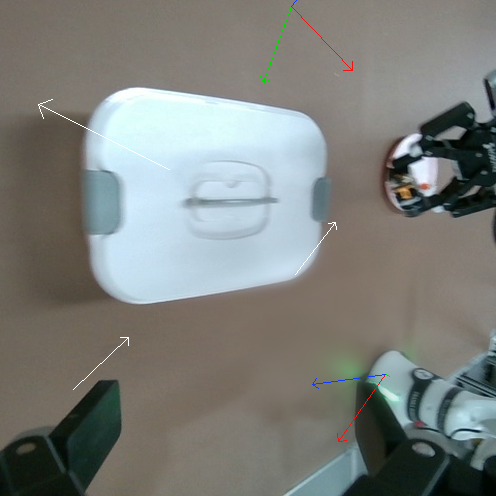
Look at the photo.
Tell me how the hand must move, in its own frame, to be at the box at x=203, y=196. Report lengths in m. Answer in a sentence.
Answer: The three-part move needed to put the fingertips on the box at x=203, y=196 is 0.062 metres left, 0.101 metres up and 0.326 metres forward.
